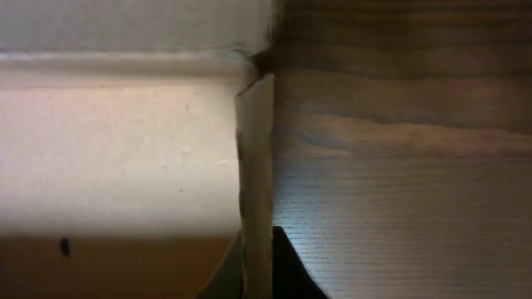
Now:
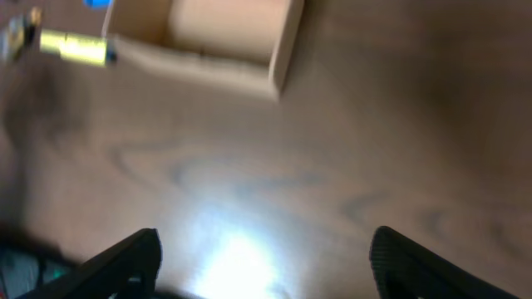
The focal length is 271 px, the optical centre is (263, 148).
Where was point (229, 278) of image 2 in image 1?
out of view
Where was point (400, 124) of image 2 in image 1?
[494, 282]
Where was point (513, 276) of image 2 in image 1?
out of view
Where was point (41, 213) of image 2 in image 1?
out of view
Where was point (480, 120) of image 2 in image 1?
out of view
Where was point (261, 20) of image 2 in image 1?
[192, 143]
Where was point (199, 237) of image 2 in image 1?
out of view
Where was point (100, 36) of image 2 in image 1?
out of view
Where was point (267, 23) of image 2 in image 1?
[207, 148]
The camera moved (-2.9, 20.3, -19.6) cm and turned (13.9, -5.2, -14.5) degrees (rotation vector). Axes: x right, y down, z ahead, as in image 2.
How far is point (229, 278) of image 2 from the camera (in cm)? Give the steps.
Same point in image 1: out of view, so can't triangulate
Depth ~ 35.6 cm
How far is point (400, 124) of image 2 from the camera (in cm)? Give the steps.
Same point in image 1: (494, 282)
Lens distortion: small
Corrected for the turn = (494, 282) rotated by (-13.9, 5.2, 14.5) degrees = (534, 477)
Shift in y = 477 - 124 = 353 px
Pixels from centre = 477 - 148 = 329 px
Depth = (focal length * move down - pixels from centre * move ahead) / shift = (271 * 20.3 - 329 * (-19.6)) / 353 = (5501.3 - (-6448.4)) / 353 = 11949.7 / 353 = 33.9 cm
